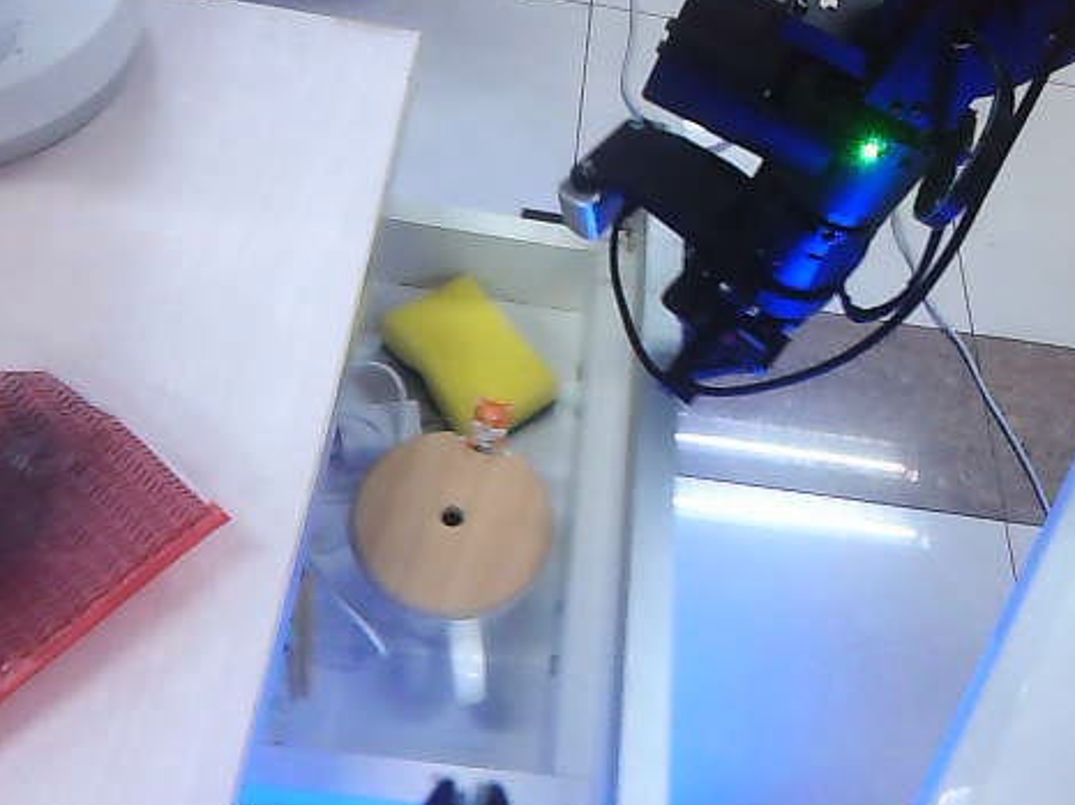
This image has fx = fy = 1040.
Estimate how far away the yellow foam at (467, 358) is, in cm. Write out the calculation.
Real size: about 6.9 cm
Endpoints: (429, 391), (511, 323)
Size in pixels = sqrt((511 - 429)^2 + (391 - 323)^2) = 107 px
Depth = focal length * real size / size in pixels = 1040 * 6.9 / 107 = 67.1 cm
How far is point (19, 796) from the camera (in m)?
0.362
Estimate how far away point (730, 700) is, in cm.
118.9
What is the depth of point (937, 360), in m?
1.521
